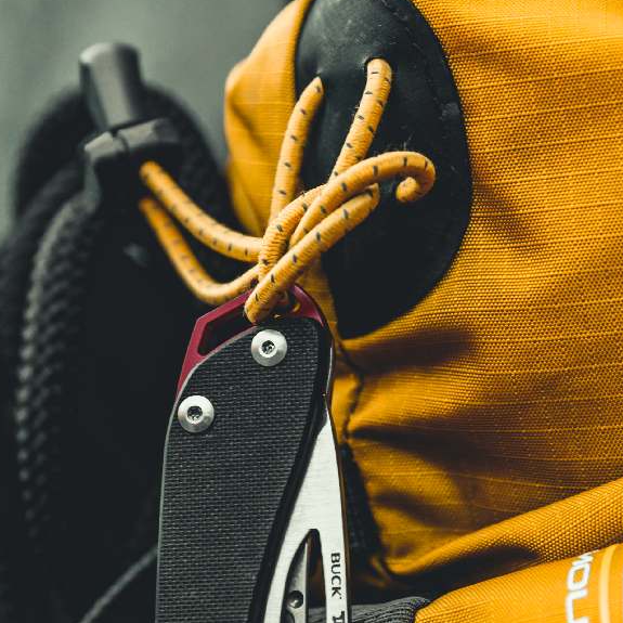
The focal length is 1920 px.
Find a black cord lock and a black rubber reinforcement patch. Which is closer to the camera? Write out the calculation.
Black cord lock: pixel (121, 119), depth ~ 28.8 cm
Black rubber reinforcement patch: pixel (406, 124), depth ~ 24.4 cm
Depths: 24.4 < 28.8
Answer: black rubber reinforcement patch
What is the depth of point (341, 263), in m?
0.25
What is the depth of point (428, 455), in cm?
25.6
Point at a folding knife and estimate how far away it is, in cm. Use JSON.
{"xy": [252, 594], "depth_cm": 23.7}
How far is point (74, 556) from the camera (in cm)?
29.4
